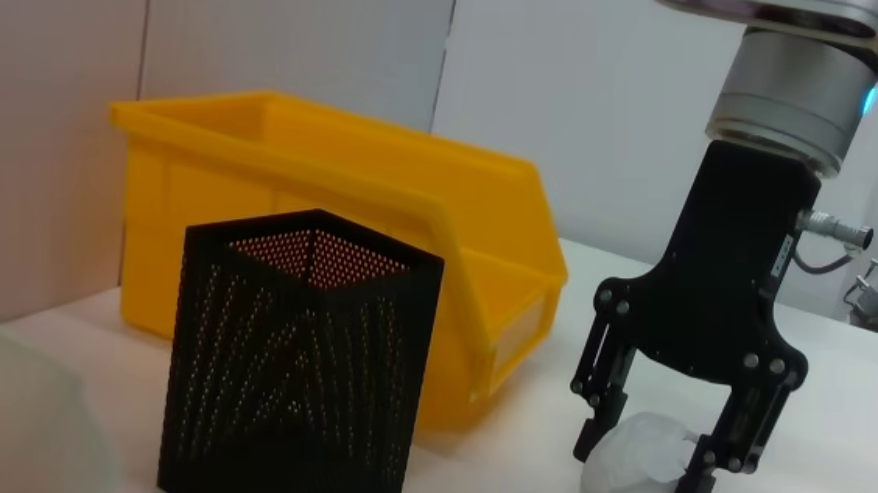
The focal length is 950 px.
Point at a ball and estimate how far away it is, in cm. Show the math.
Location: (639, 482)
Endpoints: (581, 474), (674, 488)
Size in pixels = √((674 − 581)² + (488 − 474)²) = 94 px
Actual size ≈ 4.0 cm
Depth = focal length × actual size / size in pixels = 950 × 4.0 / 94 = 40.4 cm
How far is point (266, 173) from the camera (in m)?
0.450
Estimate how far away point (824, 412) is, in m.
0.598
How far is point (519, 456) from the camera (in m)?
0.464
